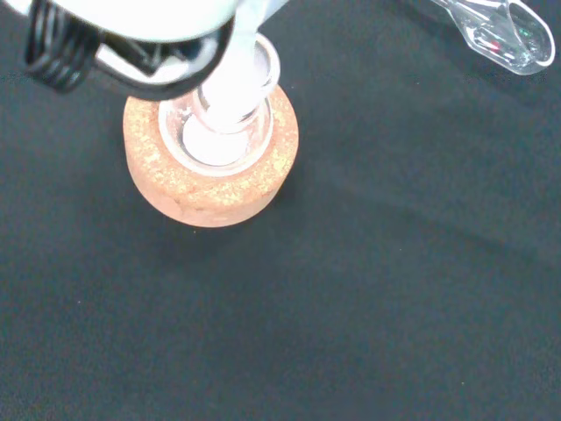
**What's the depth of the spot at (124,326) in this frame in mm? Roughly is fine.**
233 millimeters

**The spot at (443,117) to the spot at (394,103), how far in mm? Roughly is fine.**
31 millimeters

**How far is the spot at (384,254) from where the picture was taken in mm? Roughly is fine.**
274 millimeters

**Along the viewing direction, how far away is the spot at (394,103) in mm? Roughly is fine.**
307 millimeters

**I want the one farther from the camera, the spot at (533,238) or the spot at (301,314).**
the spot at (533,238)

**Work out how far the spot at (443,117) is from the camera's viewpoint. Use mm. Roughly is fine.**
312 millimeters

